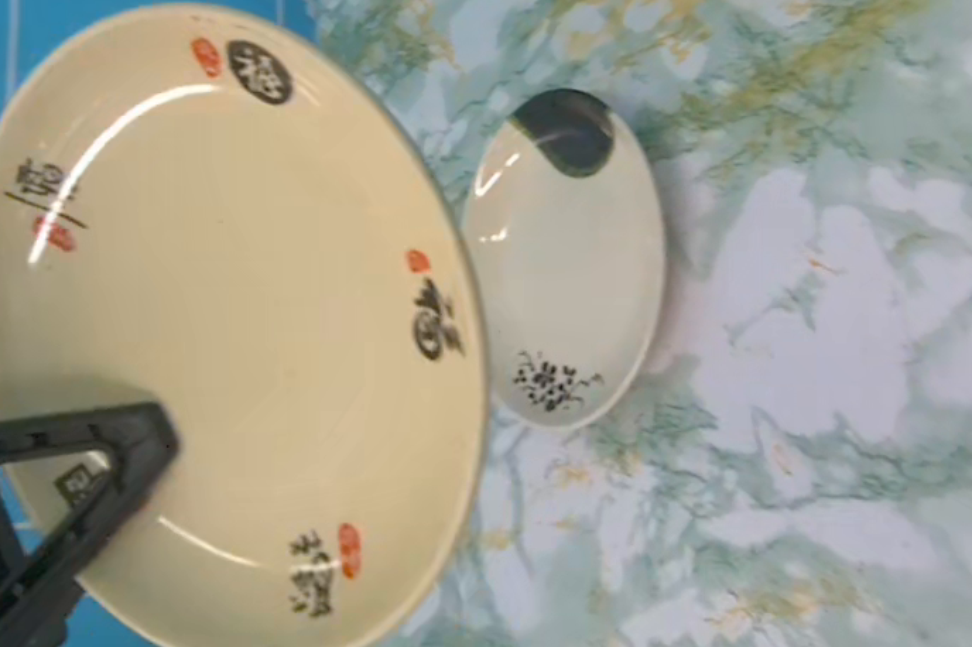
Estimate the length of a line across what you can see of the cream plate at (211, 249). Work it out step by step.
True size ≈ 15.0 cm
Edges: (66, 44), (394, 624)
Apparent size = √((394 − 66)² + (624 − 44)²) = 666 px
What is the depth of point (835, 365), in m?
0.34
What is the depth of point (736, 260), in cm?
37.9
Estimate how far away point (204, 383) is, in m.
0.25
